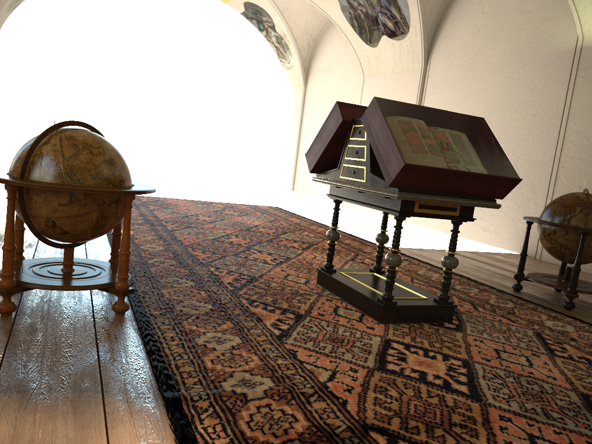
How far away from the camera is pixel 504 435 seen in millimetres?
2764

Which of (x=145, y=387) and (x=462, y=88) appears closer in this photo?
(x=145, y=387)

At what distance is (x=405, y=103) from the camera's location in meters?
4.58

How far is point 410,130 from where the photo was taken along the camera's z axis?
4326 mm

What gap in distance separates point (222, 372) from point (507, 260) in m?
7.66

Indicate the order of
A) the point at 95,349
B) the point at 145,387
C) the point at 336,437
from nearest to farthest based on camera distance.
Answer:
the point at 336,437 < the point at 145,387 < the point at 95,349

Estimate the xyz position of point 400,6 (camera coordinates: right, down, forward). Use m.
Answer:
(2.75, -5.66, 13.60)

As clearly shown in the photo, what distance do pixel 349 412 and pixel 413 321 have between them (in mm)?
1989

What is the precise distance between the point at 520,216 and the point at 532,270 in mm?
2406

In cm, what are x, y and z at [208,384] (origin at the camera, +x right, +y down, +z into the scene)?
(-50, 93, 294)

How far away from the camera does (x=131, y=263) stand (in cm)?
556

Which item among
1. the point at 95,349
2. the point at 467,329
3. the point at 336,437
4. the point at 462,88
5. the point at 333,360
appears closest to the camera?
the point at 336,437

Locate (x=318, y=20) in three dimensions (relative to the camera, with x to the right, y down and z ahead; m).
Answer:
(0.82, -7.46, 19.21)

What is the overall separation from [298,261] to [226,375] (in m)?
3.79

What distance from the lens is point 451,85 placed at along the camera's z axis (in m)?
12.9

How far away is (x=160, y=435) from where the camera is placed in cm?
241

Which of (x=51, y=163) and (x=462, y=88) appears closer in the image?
(x=51, y=163)

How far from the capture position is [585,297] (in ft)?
22.8

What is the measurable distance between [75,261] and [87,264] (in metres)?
0.14

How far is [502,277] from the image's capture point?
7.66 meters

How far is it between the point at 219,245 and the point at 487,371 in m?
4.39

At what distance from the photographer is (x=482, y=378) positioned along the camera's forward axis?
11.6 feet
